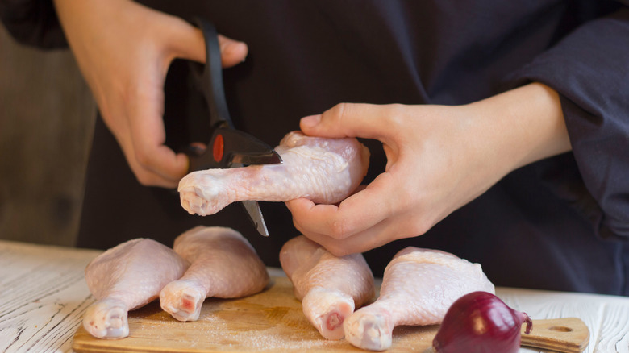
Given the pale chicken meat at pixel (285, 178) and the spot at (470, 247), the farther one from the lens is the spot at (470, 247).
Of the spot at (104, 148) and the spot at (387, 18), the one farther from the camera is the spot at (104, 148).
Between the kitchen scissors at pixel (223, 128) and the pale chicken meat at pixel (285, 178), the distance is 3.3 in.
The kitchen scissors sits 25.1 in from the camera.
The camera sees the spot at (516, 144) at a depth of 25.0 in.
The spot at (516, 144) and the spot at (470, 247) are 5.7 in apart.
